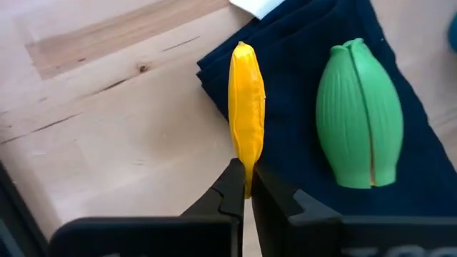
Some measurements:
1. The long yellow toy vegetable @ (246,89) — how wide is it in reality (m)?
0.015 m
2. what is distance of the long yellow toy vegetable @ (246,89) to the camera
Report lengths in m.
0.096 m
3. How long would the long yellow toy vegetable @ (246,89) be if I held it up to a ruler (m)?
0.063 m
